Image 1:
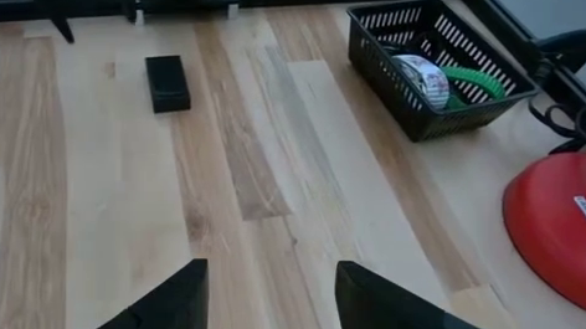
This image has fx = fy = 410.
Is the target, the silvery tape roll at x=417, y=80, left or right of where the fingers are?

right

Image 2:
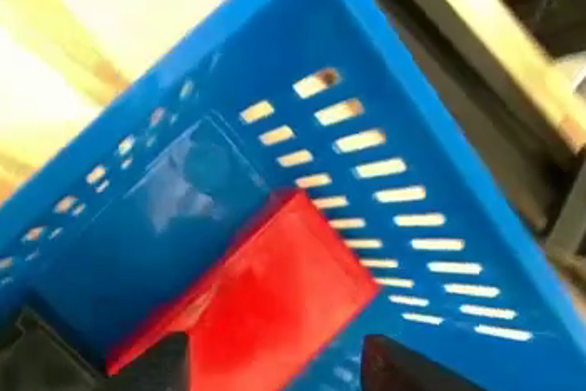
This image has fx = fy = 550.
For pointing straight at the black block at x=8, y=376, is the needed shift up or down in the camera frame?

down

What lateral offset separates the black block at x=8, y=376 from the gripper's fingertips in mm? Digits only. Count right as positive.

-59

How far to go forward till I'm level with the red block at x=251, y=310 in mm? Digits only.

31

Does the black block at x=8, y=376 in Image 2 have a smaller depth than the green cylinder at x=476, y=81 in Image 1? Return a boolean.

True

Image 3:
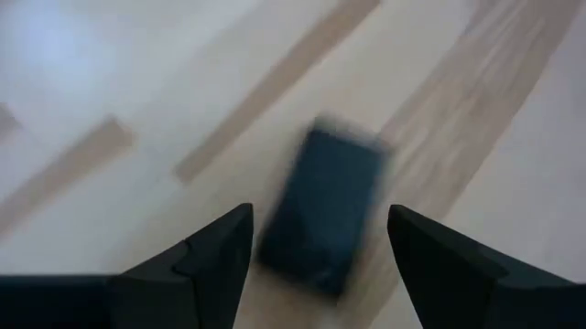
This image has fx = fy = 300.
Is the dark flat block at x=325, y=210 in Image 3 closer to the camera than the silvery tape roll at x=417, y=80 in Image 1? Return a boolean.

True

